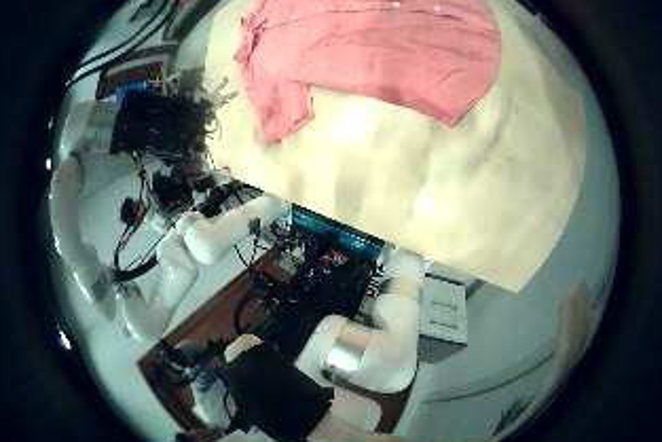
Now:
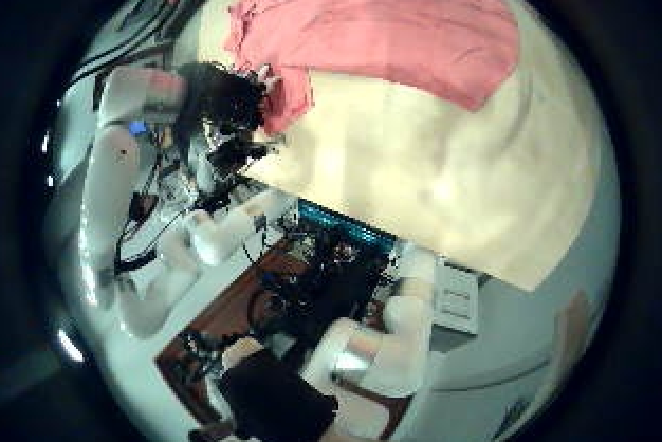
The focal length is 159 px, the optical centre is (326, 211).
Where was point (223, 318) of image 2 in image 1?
[208, 325]
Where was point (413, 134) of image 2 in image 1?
[399, 147]
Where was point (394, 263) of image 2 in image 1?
[381, 268]
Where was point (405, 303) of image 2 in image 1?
[392, 300]
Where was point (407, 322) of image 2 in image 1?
[395, 318]
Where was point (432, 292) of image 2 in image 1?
[418, 291]
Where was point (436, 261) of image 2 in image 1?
[422, 265]
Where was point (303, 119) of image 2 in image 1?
[303, 131]
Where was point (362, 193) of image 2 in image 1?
[353, 200]
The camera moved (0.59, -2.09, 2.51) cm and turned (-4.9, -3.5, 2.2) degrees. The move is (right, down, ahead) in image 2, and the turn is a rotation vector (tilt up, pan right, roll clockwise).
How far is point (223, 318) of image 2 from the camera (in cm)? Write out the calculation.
Same point in image 1: (208, 325)
Lens distortion: too large to triangulate
Estimated depth ≈ 114.2 cm
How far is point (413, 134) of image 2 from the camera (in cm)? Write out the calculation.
Same point in image 1: (399, 147)
Lens distortion: too large to triangulate
Estimated depth ≈ 21.7 cm
